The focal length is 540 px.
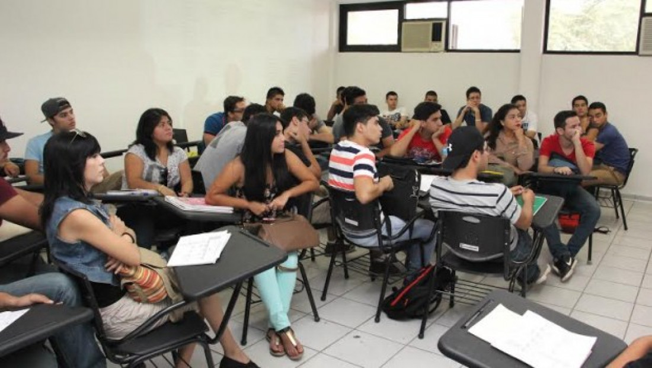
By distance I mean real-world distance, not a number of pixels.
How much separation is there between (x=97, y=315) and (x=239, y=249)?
0.54 meters

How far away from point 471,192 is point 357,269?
1.43 m

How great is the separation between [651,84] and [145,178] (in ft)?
18.1

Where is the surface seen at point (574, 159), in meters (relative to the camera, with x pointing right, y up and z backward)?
(1.94, 0.19, -4.23)

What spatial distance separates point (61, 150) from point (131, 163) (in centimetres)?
150

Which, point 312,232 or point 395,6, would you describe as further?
point 395,6

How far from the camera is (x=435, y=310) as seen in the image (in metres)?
3.28

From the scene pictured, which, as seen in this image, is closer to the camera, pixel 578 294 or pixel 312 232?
pixel 312 232

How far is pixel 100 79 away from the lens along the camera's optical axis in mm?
5180

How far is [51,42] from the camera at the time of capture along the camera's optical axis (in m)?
4.75

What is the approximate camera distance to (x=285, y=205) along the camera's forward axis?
3125 mm

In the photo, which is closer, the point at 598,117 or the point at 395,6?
the point at 598,117

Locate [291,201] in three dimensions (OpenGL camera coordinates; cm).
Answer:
(-20, -10, -319)

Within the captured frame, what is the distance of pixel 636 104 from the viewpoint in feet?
20.1

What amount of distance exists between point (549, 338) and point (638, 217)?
4806mm

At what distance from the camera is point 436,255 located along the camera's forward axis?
3.01 metres

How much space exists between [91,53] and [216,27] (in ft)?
5.41

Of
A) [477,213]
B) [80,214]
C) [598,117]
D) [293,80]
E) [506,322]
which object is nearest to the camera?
[506,322]

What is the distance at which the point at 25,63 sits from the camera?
4590mm

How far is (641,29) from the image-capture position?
5.97 m

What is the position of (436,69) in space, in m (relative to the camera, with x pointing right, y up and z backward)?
(1.53, 1.59, -7.48)

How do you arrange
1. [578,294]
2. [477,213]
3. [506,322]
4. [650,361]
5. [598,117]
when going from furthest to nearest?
[598,117] > [578,294] > [477,213] > [506,322] > [650,361]

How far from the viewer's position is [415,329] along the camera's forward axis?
3068mm
